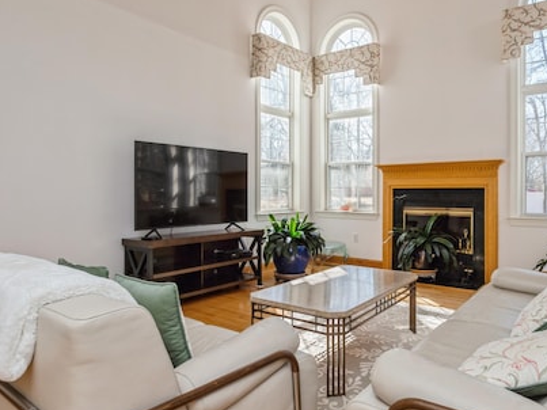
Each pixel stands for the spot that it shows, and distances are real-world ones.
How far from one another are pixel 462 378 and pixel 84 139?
3.54 meters

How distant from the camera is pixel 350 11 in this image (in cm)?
561

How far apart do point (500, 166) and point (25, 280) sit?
462 cm

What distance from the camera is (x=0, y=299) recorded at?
3.96 feet

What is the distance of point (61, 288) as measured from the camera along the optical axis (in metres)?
1.17

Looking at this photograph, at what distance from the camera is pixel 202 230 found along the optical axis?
4.65m

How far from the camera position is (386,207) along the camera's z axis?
533 centimetres

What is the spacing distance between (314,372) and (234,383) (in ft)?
1.61

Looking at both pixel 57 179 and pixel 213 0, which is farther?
pixel 213 0

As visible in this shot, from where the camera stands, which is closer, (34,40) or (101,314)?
(101,314)

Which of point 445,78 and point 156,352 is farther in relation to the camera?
point 445,78

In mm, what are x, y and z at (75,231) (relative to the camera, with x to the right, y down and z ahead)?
(-1691, 224, 3669)

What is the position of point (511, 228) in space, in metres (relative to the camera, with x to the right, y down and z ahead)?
(2.66, 0.27, 4.39)

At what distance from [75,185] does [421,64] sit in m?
4.13

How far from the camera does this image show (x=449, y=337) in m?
1.90

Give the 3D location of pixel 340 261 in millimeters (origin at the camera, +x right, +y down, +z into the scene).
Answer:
(972, 810, 5866)

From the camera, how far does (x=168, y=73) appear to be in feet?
14.2

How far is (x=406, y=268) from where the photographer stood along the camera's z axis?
4912mm

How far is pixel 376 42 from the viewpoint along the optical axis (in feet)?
17.4

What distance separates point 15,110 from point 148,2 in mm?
1692

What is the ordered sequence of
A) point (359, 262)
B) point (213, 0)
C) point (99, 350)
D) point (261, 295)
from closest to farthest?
point (99, 350) < point (261, 295) < point (213, 0) < point (359, 262)

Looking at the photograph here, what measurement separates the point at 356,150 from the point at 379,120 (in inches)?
21.9

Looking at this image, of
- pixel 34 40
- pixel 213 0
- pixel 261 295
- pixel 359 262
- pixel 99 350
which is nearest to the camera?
pixel 99 350
